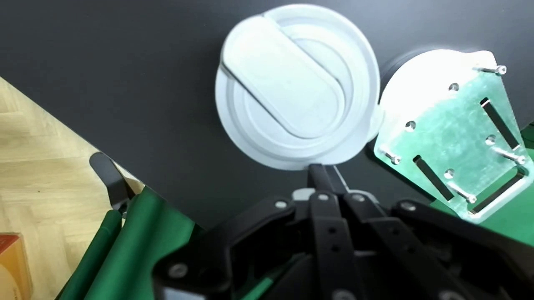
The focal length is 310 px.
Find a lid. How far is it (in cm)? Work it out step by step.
Pixel: (297, 82)
Edges: (215, 100), (378, 74)
Size in pixels = sqrt((378 - 215)^2 + (100 - 74)^2) = 165 px
Actual size ≈ 8.6 cm
Distance from the camera = focal length * actual size / size in pixels = 310 * 8.6 / 165 = 16.2 cm
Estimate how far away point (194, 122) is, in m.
0.393
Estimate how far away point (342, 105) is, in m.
0.159
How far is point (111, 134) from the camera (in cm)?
39.0
